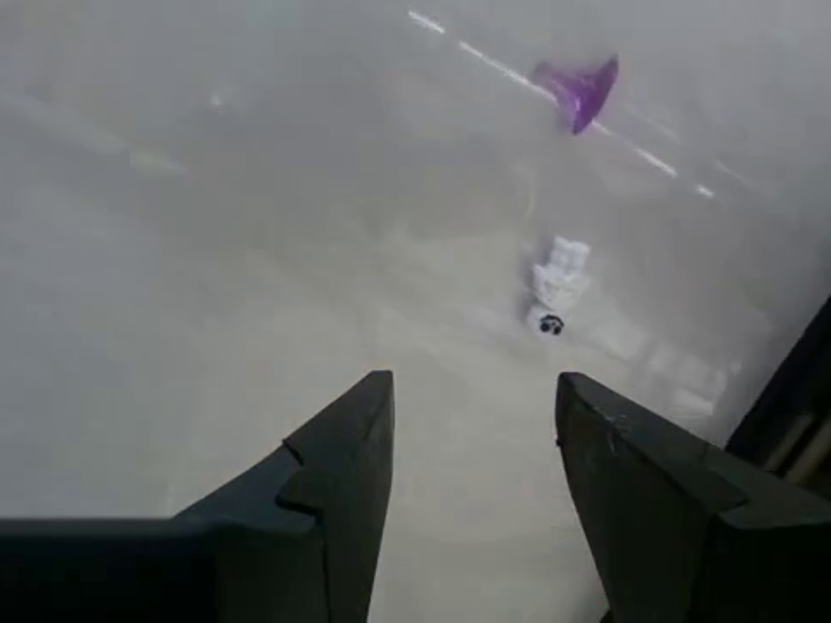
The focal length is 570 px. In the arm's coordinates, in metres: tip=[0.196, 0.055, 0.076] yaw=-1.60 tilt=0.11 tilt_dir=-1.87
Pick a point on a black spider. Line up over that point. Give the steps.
Black spider: pixel (549, 322)
Going straight down, the gripper lands at: (441, 270)
Offset right in the picture ≈ 0.040 m
Offset up in the picture ≈ -0.020 m
Picture right, in the arm's axes = (cos(yaw), sin(yaw)) = (cos(-1.60), sin(-1.60)) = (-0.029, -1.000)
Picture up, in the arm's axes = (-sin(yaw), cos(yaw)) = (1.000, -0.029)
Move = offset right × picture right + offset up × picture up = 0.040 × (-0.029, -1.000) + (-0.020) × (1.000, -0.029) = (-0.021, -0.039) m
New position = tip + move = (0.196, 0.055) + (-0.021, -0.039) = (0.175, 0.016) m
Length of the move = √((-0.021)² + (-0.039)²) = 0.044 m
Lined up before the move (within 0.02 m)? 0.044 ≥ 0.02, so no
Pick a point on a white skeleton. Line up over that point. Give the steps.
White skeleton: pixel (561, 282)
Going straight down, the gripper lands at: (441, 270)
Offset right in the picture ≈ 0.042 m
Offset up in the picture ≈ -0.006 m
Picture right, in the arm's axes = (cos(yaw), sin(yaw)) = (cos(-1.60), sin(-1.60)) = (-0.029, -1.000)
Picture up, in the arm's axes = (-sin(yaw), cos(yaw)) = (1.000, -0.029)
Move = offset right × picture right + offset up × picture up = 0.042 × (-0.029, -1.000) + (-0.006) × (1.000, -0.029) = (-0.007, -0.042) m
New position = tip + move = (0.196, 0.055) + (-0.007, -0.042) = (0.189, 0.013) m
Length of the move = √((-0.007)² + (-0.042)²) = 0.043 m
Lined up before the move (within 0.02 m)? 0.043 ≥ 0.02, so no
